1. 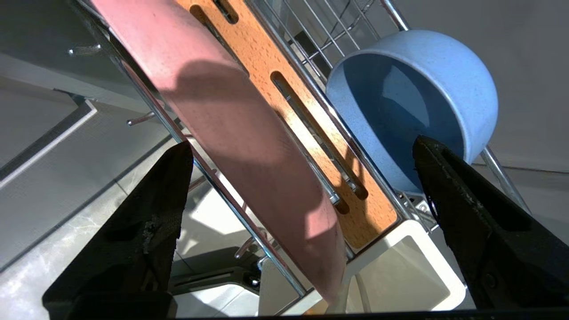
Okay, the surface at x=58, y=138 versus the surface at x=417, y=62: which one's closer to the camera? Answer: the surface at x=417, y=62
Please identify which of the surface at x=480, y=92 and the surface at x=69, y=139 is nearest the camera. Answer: the surface at x=480, y=92
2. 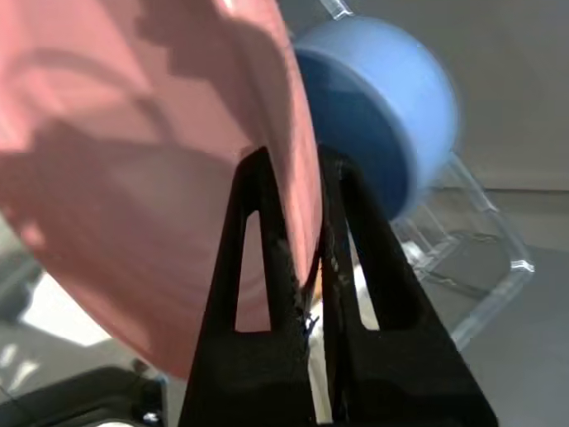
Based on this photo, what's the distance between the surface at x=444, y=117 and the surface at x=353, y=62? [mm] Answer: about 54 millimeters
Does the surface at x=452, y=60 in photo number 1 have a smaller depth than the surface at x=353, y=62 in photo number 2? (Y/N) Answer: Y
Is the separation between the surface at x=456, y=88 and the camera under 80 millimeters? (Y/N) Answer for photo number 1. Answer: N
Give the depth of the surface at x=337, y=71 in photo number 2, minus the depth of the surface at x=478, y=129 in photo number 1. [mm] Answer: 83 millimeters
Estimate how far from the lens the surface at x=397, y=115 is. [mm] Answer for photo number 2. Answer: about 248 millimeters
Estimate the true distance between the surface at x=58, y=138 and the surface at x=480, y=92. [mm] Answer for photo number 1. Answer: about 417 millimeters
